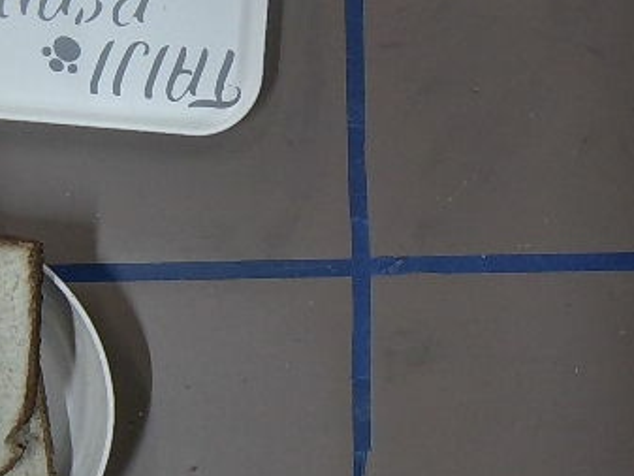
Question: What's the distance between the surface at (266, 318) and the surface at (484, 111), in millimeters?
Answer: Straight line: 163 millimetres.

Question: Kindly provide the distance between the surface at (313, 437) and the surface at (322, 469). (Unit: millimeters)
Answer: Around 19 millimetres, point to point.

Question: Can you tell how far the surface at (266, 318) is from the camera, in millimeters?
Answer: It's roughly 480 millimetres from the lens.

